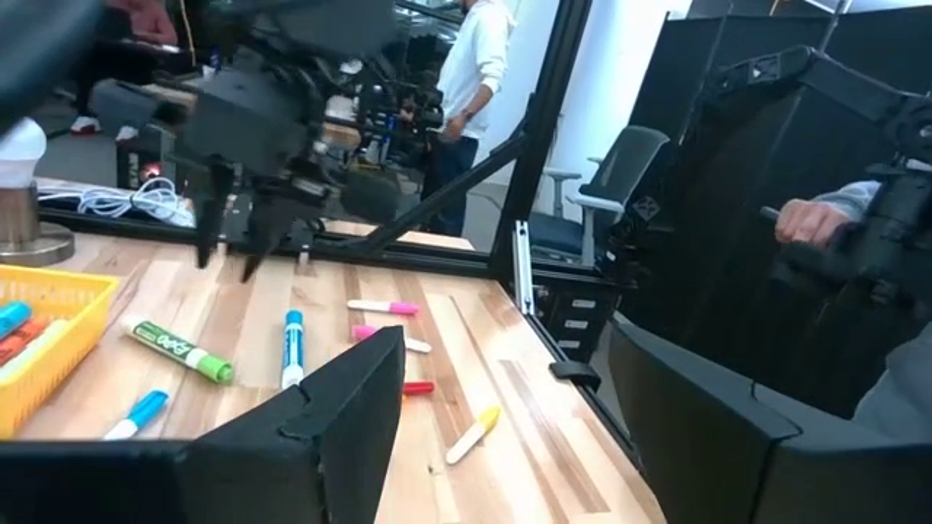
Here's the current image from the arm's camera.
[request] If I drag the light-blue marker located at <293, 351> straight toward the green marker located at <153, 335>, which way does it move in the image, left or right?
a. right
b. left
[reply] b
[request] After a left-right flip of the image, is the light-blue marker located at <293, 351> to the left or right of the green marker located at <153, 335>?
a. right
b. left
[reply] b
